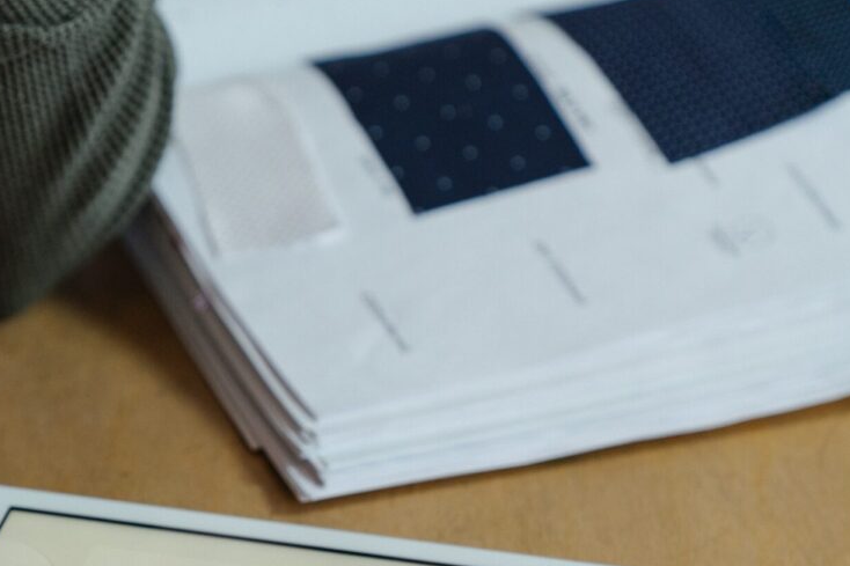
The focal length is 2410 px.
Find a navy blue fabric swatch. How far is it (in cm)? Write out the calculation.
Location: (455, 118)
Edges: (315, 66), (585, 161)
Size in pixels = sqrt((585 - 315)^2 + (161 - 66)^2) = 286 px
Physical size: about 8.8 cm
Distance = focal length * physical size / size in pixels = 2410 * 8.8 / 286 = 74.2 cm
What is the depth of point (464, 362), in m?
0.673
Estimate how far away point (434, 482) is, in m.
0.648
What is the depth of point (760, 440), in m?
0.660
